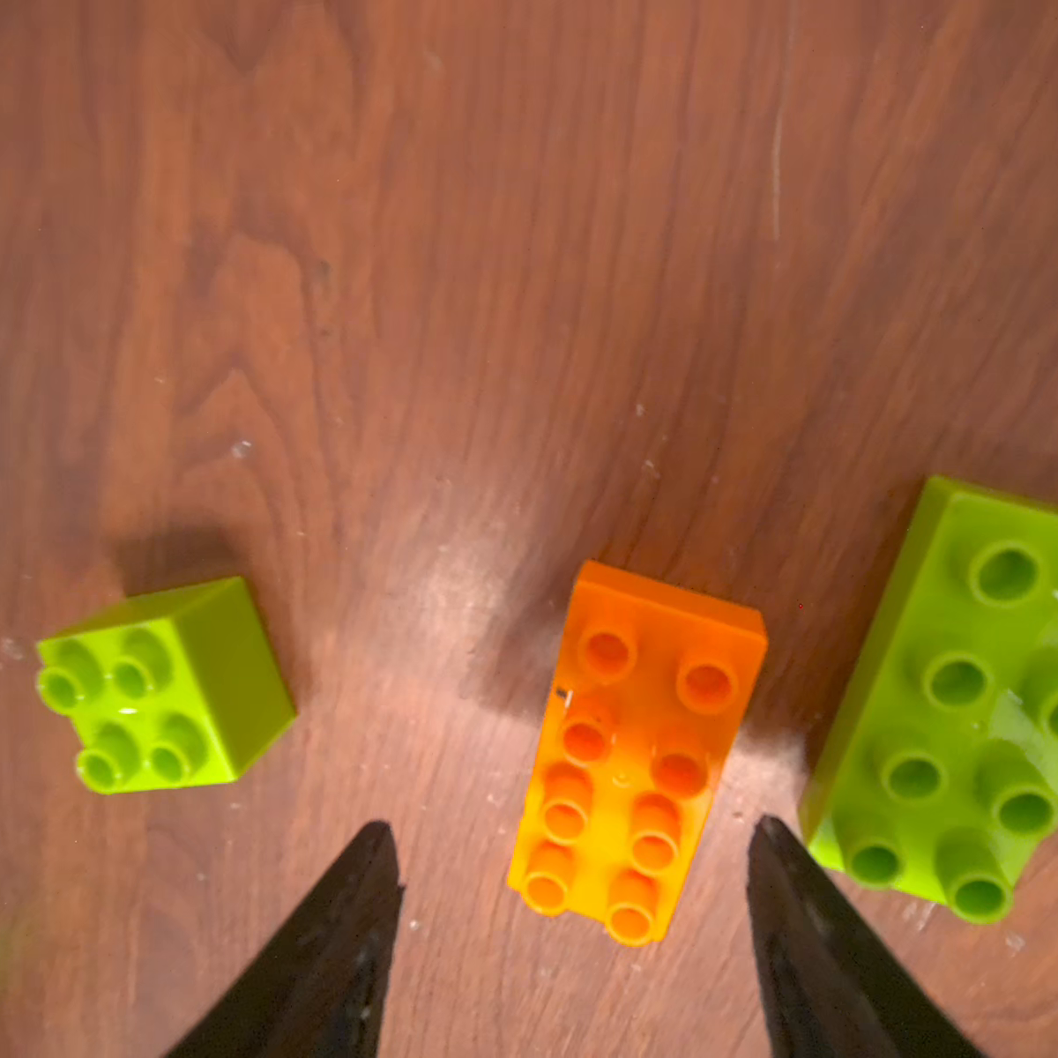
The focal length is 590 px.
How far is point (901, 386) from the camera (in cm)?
8.8
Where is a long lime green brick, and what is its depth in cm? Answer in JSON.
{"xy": [1031, 600], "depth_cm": 8.2}
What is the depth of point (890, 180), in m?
0.082
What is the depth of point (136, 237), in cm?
10.4
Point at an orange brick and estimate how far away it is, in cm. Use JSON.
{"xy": [661, 651], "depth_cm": 9.2}
